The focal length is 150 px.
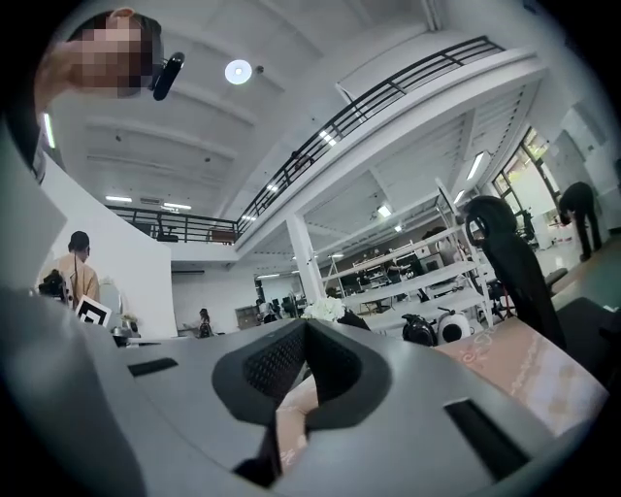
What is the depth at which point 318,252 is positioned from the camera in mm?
2172

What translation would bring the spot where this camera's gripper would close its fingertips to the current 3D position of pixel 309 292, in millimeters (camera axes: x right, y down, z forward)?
(3, 641, 2020)

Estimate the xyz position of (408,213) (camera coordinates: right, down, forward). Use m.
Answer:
(1.257, -0.422, 1.639)

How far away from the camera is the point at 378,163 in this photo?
79.32 inches

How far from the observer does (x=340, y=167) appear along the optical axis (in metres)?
1.853

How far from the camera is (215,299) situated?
397.8 cm

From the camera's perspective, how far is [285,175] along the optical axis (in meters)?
2.873

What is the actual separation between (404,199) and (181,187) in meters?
7.942

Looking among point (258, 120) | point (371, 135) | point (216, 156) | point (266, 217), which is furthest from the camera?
point (216, 156)

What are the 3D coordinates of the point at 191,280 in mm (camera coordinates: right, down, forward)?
(-3563, 1028, 3688)

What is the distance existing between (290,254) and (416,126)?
473.1 cm

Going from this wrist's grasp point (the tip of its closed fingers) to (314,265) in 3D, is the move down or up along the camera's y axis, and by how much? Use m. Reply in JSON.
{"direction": "down", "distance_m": 0.249}

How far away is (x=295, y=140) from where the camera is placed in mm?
4628

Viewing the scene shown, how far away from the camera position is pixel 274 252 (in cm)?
482.1

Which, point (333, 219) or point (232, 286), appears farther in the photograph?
point (232, 286)

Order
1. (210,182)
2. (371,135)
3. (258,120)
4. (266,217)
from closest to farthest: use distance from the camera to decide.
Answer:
(371,135) < (266,217) < (258,120) < (210,182)

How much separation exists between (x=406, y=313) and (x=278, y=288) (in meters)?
4.592

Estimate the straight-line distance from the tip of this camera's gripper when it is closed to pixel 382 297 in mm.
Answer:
1785

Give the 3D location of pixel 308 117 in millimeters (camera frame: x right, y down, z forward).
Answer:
(-39, -4201, 3898)

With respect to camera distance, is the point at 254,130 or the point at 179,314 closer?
the point at 179,314

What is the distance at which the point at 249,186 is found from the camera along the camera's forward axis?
20.256 ft

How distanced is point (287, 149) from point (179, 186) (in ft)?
15.305

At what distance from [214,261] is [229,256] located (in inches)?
16.52

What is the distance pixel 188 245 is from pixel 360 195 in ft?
13.916

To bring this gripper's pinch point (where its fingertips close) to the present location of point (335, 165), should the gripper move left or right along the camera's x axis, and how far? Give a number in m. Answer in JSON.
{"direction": "right", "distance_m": 0.373}

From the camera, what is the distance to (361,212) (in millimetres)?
3550

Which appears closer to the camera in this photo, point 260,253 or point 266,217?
point 266,217
